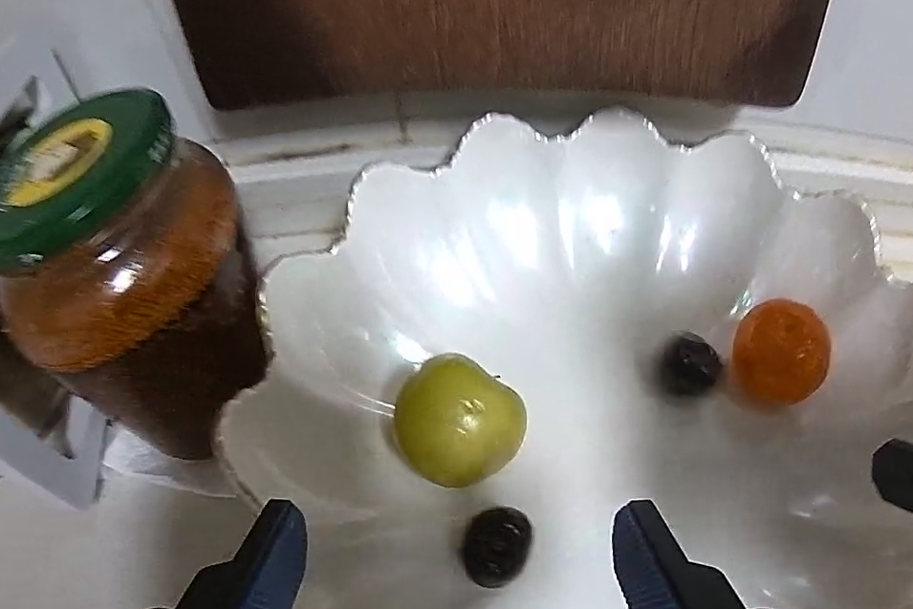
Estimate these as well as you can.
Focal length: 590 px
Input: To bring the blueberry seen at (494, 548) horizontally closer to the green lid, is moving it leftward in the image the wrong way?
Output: No.
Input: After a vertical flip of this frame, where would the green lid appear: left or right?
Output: Left.
